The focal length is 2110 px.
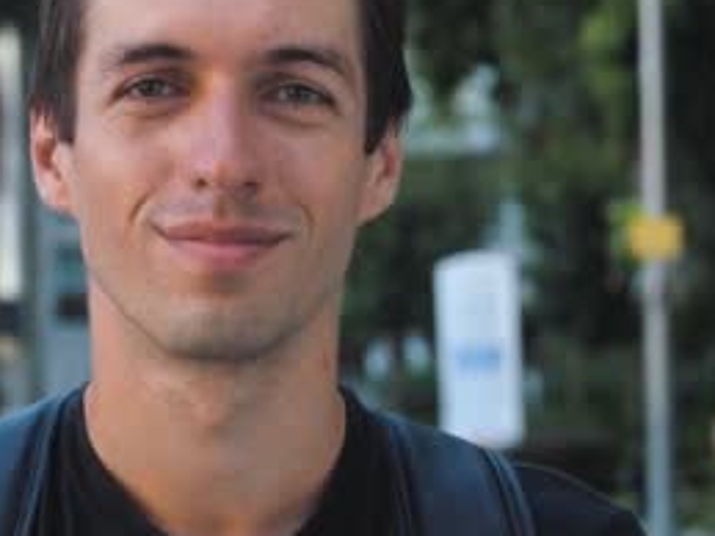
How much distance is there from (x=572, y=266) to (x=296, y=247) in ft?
131

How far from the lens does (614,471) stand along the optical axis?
33157 mm

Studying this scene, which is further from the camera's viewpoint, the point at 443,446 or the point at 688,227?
the point at 688,227

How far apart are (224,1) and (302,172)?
0.59 ft

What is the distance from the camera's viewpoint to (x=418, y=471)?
2.06 meters

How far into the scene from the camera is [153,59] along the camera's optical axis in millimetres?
2002

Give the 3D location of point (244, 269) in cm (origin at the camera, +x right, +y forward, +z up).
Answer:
(-11, 199, 0)

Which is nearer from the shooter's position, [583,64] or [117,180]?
[117,180]

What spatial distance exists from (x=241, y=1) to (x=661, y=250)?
17413mm

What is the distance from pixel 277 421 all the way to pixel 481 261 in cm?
1876

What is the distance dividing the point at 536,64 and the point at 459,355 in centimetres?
758

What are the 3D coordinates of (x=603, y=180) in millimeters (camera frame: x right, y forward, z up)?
(3876, 33550, 1375)

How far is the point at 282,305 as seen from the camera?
6.62 feet

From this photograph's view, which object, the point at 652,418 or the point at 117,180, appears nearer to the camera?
the point at 117,180

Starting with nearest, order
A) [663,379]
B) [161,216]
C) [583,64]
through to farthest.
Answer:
[161,216] < [663,379] < [583,64]

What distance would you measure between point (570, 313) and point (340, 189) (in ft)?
133

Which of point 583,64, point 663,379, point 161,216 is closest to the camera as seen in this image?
point 161,216

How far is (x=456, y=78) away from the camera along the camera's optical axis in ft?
92.9

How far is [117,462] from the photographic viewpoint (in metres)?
2.06

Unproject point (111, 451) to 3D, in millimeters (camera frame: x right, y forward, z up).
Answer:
(-241, 2064, -180)

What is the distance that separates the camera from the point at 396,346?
187ft

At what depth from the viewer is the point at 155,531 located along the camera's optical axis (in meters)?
2.00

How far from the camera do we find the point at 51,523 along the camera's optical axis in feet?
6.56
